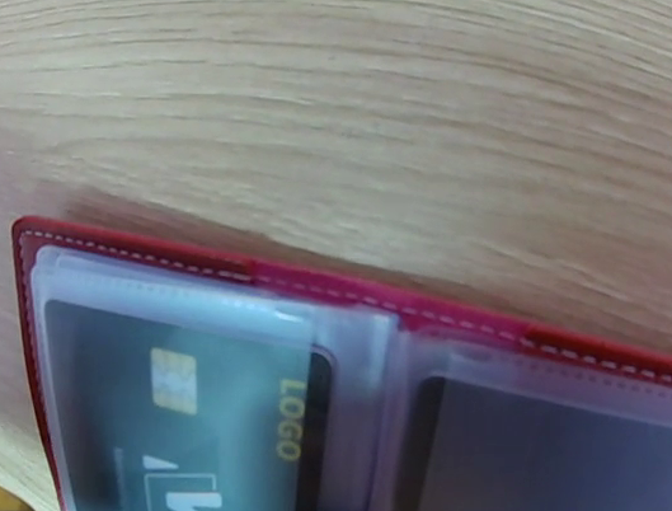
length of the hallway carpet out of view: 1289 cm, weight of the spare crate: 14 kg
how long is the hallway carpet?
1289 cm
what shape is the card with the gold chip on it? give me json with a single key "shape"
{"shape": "rectangle"}
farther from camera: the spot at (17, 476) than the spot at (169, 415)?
yes
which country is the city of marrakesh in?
morocco
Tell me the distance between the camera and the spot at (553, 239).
The depth of the spot at (553, 239) is 0.069 meters.
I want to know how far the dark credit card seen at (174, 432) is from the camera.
The camera sees the dark credit card seen at (174, 432) at a depth of 0.088 meters.
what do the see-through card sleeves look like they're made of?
clear plastic
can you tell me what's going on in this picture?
an open red card holder with clear sleeves holding dark cards is lying on a light wood-grain surface.
